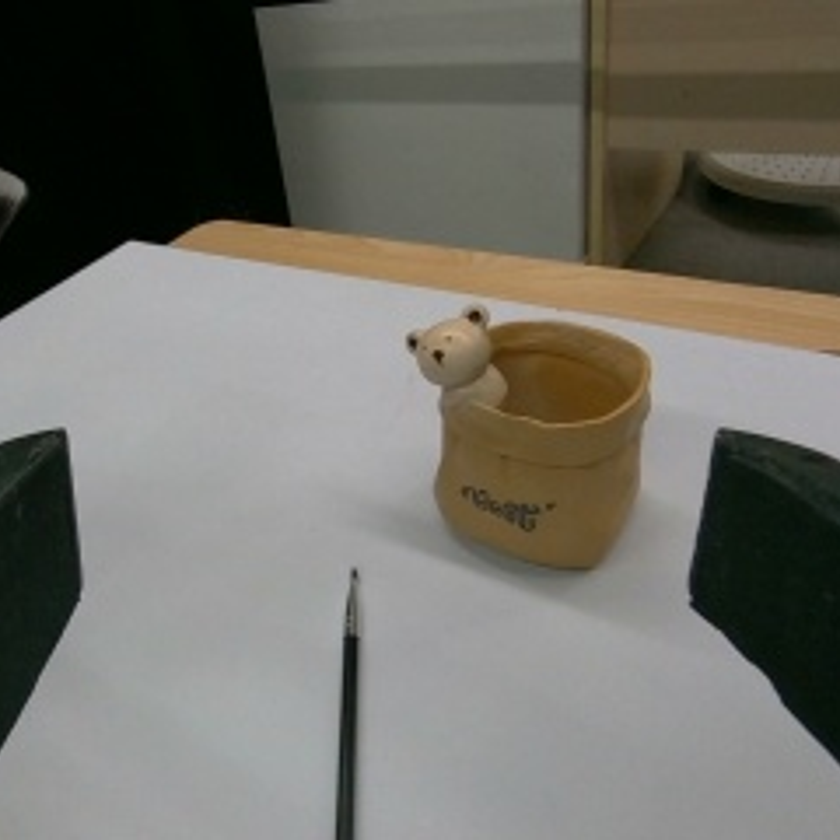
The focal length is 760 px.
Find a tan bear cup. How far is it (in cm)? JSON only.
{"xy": [537, 470], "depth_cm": 27.6}
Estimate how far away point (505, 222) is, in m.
1.632
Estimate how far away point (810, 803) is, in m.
0.222
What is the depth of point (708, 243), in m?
1.728
